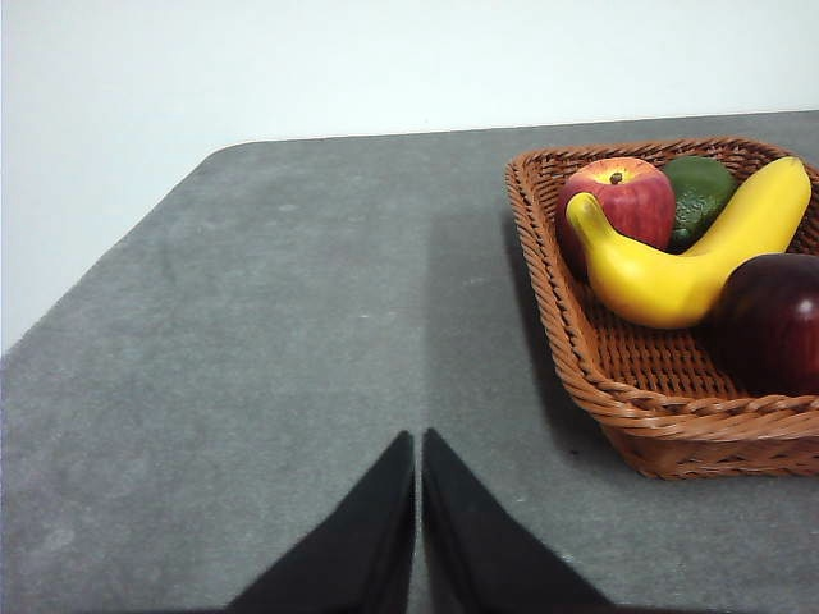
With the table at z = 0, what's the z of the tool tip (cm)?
11.4 centimeters
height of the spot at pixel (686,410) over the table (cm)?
6.0 centimeters
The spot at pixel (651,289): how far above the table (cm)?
5.0 centimeters
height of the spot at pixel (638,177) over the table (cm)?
7.6 centimeters
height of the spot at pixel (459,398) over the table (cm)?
0.0 centimeters
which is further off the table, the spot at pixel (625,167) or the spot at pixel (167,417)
The spot at pixel (625,167)
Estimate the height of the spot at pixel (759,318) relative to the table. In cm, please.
5.5 centimeters
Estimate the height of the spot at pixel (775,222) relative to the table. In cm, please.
5.7 centimeters
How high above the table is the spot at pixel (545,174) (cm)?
5.0 centimeters
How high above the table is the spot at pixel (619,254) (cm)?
6.7 centimeters
